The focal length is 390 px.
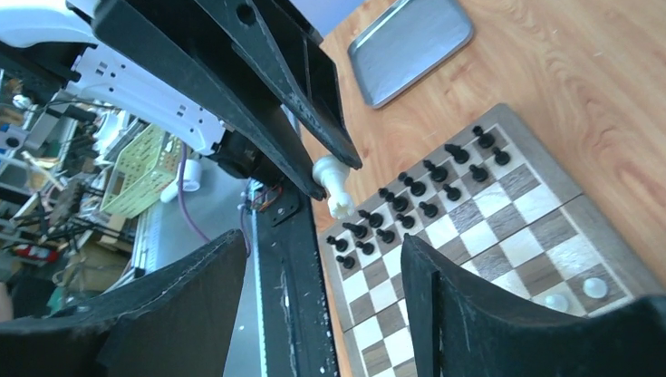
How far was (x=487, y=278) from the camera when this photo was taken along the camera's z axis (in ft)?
1.196

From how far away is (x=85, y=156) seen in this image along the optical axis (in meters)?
3.319

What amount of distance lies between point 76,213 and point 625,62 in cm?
326.8

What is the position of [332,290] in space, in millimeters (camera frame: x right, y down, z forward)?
(-1, 137, 520)

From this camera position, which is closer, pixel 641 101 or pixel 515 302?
pixel 515 302

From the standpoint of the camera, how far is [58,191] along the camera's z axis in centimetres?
307.6

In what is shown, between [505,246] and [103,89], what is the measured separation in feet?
1.614

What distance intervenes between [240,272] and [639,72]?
42.8 centimetres

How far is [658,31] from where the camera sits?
37.5 cm

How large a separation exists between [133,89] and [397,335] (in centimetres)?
43.8

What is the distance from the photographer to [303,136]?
2.344 ft

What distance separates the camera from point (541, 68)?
1.457 feet

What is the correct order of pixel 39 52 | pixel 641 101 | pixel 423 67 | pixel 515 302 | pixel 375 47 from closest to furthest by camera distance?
pixel 515 302
pixel 641 101
pixel 39 52
pixel 423 67
pixel 375 47

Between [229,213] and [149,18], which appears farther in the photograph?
[229,213]

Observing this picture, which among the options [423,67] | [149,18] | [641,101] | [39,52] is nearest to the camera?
[149,18]

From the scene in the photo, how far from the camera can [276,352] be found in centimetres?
53.4

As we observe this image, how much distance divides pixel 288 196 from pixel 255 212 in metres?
0.093

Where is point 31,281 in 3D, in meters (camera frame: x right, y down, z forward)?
(-3.067, 0.946, 3.943)

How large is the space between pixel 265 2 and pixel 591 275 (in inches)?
12.42

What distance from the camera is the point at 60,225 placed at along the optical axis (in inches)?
113.55

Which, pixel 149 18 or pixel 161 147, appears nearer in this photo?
pixel 149 18

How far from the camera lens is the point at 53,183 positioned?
321.0cm

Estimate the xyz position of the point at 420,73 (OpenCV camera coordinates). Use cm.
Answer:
(12.7, -16.5, 56.1)
